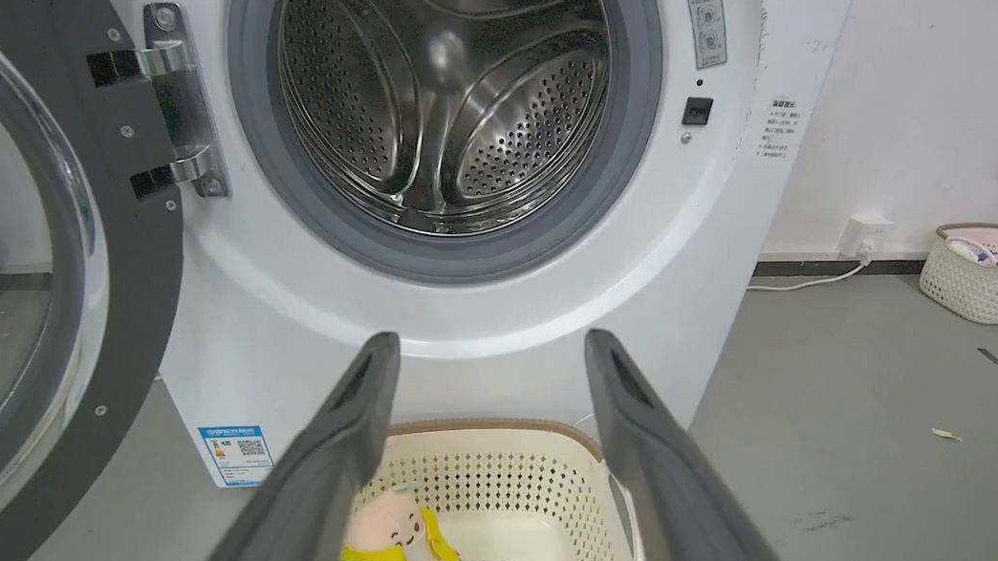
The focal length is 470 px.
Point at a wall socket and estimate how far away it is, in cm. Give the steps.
Position in the image: (866, 227)
Opposite edges: (853, 258), (875, 214)
Size in pixels = sqrt((875 - 853)**2 + (258 - 214)**2) = 49 px
Real size ~ 10.7 cm
Depth = focal length * real size / size in pixels = 470 * 10.7 / 49 = 102.6 cm
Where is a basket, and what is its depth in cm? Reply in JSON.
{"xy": [509, 476], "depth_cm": 56.5}
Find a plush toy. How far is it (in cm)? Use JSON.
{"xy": [395, 541], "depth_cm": 42.1}
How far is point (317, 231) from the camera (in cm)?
41.8
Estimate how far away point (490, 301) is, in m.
0.48
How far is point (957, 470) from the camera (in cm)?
66.8
